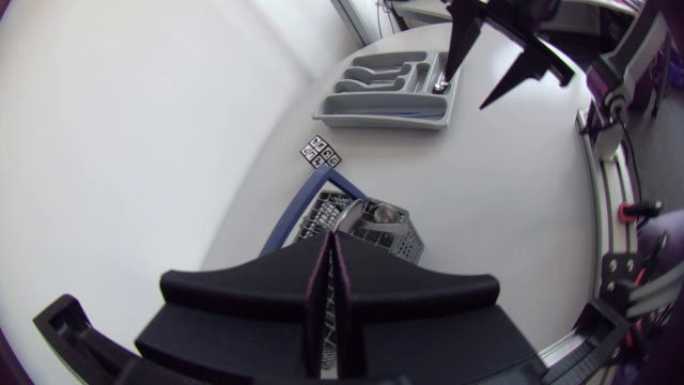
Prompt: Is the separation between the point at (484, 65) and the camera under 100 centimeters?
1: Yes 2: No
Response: 1

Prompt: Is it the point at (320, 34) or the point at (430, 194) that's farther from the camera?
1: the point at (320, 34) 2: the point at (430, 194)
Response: 1

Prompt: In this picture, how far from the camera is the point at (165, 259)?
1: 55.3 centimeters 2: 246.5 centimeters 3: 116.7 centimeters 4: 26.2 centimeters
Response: 1

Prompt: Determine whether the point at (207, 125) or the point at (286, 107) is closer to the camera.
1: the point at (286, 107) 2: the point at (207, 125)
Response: 2

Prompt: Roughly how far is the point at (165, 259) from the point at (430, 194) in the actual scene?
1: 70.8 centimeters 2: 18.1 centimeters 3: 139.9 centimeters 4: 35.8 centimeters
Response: 1

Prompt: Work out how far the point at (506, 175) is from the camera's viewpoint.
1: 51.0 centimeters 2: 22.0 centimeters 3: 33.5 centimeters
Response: 3

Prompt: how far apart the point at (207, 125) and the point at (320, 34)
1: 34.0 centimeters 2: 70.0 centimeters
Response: 2

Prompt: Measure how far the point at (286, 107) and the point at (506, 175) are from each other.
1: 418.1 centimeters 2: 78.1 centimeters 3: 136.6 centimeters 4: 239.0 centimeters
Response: 2

